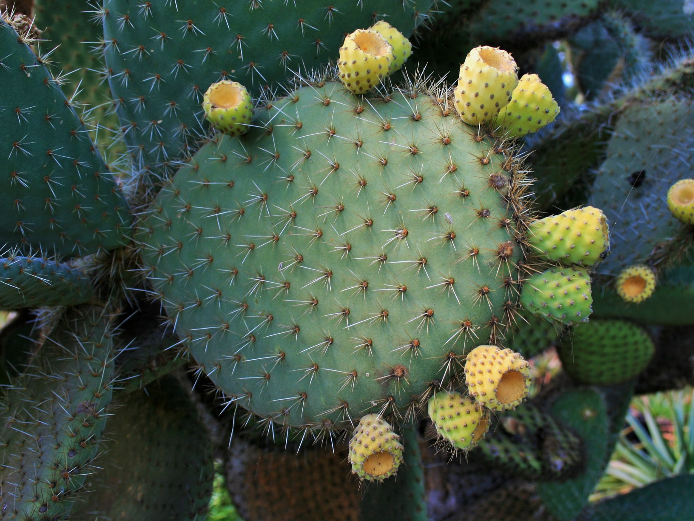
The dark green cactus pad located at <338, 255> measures 11 in across.
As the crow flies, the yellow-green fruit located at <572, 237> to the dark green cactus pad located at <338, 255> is 7 in.
